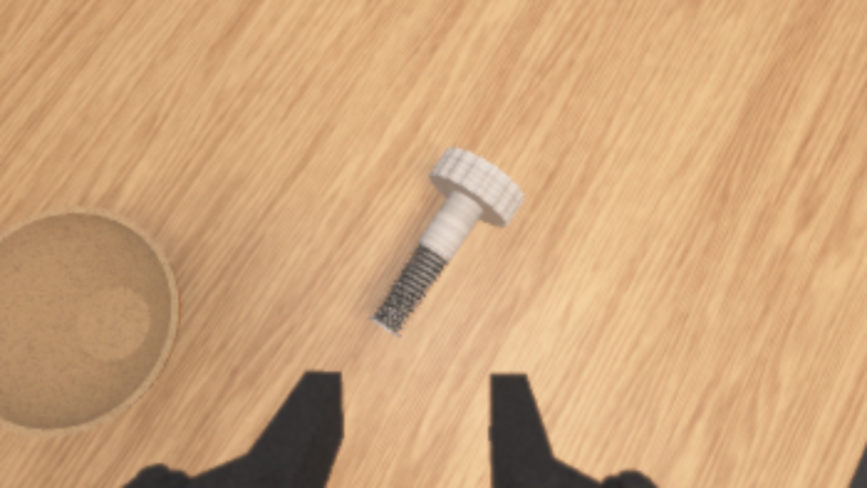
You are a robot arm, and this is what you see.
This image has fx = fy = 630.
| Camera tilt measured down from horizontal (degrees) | 79 |
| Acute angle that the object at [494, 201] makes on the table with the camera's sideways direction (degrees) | 57 |
